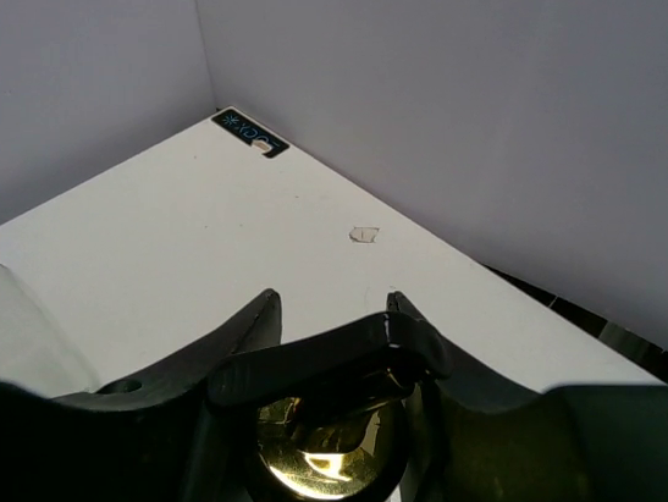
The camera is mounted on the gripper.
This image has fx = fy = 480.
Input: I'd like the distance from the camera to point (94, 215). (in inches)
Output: 19.4 inches
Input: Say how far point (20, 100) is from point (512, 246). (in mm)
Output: 501 millimetres
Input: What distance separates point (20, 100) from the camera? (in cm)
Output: 46.9 centimetres
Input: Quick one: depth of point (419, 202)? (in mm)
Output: 511 millimetres
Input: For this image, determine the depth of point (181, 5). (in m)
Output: 0.539 metres
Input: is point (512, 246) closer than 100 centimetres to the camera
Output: yes
